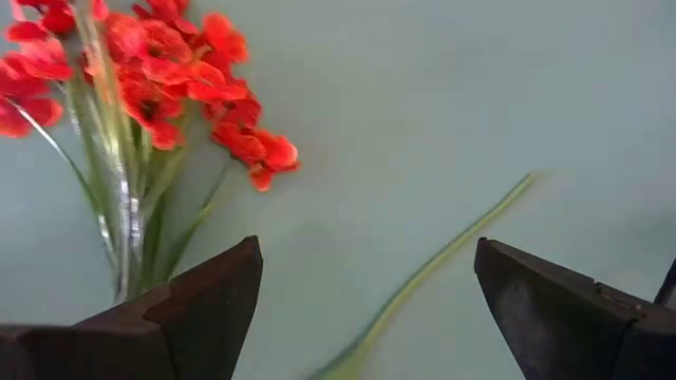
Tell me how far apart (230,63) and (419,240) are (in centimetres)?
16.6

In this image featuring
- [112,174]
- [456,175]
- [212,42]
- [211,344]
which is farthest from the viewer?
[456,175]

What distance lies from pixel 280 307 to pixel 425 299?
0.098 meters

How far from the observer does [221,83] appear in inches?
6.85

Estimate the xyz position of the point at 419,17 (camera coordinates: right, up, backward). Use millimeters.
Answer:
(56, 125, -242)

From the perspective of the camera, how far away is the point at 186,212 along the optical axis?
0.632 ft

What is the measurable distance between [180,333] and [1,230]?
6.91 inches

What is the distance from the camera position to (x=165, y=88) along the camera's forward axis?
16.2 cm

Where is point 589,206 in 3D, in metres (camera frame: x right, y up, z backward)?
(0.204, -0.011, -0.278)

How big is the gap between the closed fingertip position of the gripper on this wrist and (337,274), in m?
0.113

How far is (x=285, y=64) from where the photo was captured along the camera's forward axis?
0.703ft

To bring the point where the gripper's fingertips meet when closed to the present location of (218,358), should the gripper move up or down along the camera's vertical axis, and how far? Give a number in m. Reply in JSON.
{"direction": "down", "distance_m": 0.018}

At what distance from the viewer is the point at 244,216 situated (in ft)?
0.665

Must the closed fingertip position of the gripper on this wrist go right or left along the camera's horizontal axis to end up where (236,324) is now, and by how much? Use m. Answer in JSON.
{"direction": "left", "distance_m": 0.037}

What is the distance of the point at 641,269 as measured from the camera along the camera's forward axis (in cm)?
29.2

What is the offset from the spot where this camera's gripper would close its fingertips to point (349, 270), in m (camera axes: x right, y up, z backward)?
(-0.005, -0.031, -0.110)

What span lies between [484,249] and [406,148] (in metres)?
0.140

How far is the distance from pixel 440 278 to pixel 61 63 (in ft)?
0.825

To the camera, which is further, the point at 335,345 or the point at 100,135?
the point at 335,345

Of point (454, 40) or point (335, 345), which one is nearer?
point (335, 345)

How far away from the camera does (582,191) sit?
277 mm

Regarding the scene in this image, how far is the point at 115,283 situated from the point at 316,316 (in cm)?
11.2

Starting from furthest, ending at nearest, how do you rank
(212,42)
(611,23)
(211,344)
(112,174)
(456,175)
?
(611,23) → (456,175) → (212,42) → (112,174) → (211,344)

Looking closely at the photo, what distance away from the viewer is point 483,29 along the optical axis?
25.6 centimetres

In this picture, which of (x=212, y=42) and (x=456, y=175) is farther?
(x=456, y=175)

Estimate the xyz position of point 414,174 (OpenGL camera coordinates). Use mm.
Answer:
(50, 13, -235)

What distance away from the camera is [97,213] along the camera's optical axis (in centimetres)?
17.5
